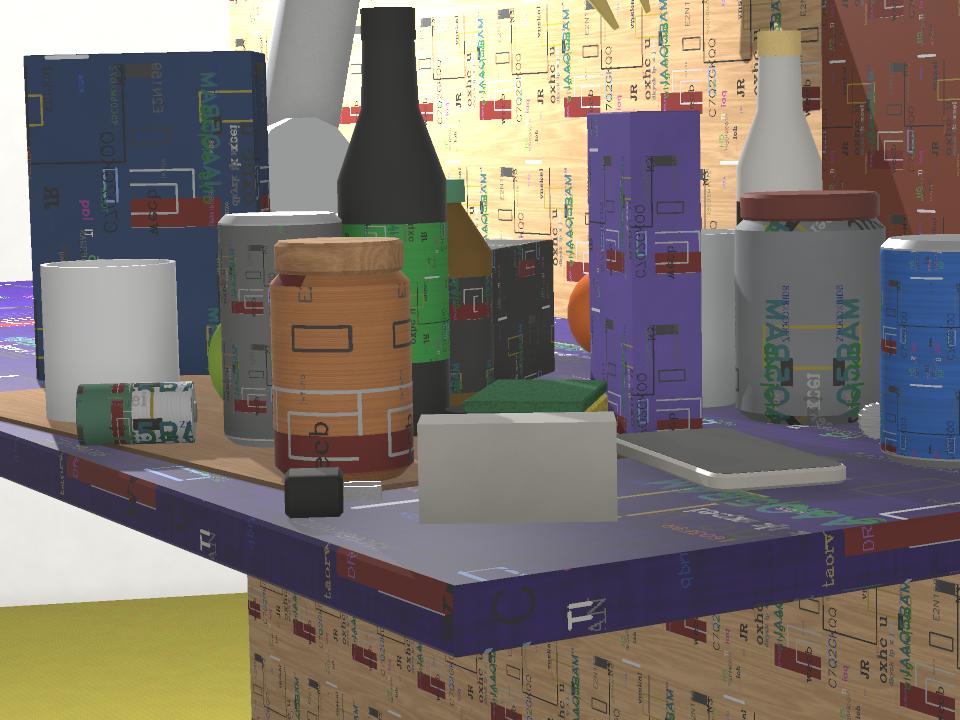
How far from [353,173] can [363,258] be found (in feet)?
0.544

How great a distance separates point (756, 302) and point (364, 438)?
29.3cm

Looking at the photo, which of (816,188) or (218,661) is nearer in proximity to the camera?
(816,188)

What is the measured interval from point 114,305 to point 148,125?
0.860 feet

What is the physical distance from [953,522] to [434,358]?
1.119ft

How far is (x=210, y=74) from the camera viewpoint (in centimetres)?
144.3

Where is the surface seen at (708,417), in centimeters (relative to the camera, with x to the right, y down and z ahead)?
(13.2, 3.3, 122.1)

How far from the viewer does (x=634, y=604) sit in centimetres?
82.2

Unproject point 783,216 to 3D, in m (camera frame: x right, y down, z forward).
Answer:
(0.168, -0.079, 1.171)

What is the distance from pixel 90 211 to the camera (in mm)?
1459

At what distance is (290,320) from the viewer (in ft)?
3.247

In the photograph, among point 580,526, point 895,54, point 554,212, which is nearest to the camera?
point 580,526

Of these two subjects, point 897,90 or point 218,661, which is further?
point 218,661

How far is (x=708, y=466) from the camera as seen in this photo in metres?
0.976

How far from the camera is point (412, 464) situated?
105.1 cm

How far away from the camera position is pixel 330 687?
254.0 centimetres

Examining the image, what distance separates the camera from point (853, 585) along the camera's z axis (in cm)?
88.0
